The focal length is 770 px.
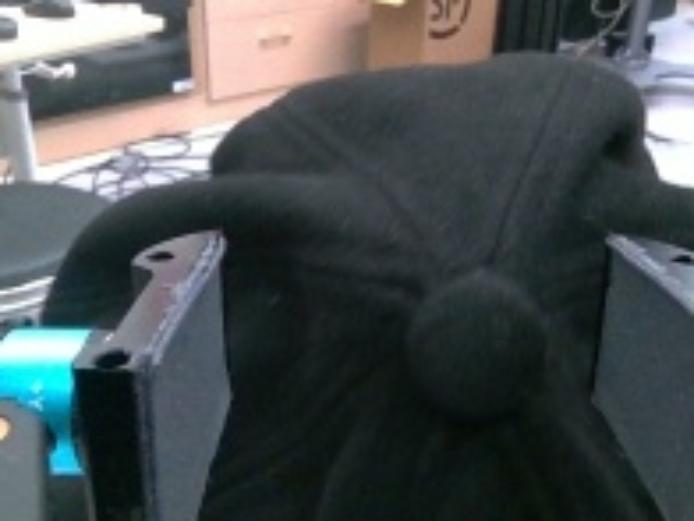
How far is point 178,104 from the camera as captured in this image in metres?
2.697

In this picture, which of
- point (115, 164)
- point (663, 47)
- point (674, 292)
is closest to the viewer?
point (674, 292)

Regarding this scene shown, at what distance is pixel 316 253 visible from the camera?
117 mm

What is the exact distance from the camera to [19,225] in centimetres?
101.2

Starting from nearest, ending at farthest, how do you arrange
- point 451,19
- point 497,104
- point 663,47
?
point 497,104 < point 451,19 < point 663,47

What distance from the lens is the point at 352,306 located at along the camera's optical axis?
12.7cm

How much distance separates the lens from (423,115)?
14.9cm

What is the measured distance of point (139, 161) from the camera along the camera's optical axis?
254.6cm

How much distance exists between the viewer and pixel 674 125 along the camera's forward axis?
9.842 feet

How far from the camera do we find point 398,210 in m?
0.134

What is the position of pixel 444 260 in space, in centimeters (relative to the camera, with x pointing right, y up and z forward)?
(1.6, 0.0, 12.6)

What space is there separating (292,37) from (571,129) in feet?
9.407

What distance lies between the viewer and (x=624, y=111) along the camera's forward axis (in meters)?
0.148

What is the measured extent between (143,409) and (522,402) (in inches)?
2.49

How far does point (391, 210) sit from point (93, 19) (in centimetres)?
144.3

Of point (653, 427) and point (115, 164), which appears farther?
point (115, 164)

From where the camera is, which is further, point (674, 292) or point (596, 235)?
point (596, 235)

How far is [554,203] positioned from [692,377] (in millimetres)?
44

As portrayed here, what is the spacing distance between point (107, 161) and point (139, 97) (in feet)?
0.810

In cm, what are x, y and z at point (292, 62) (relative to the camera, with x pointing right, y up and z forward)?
(-21.0, 75.6, 292.9)

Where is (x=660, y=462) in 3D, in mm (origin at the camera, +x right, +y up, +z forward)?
(35, -23, 87)

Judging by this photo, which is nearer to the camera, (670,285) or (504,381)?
(670,285)
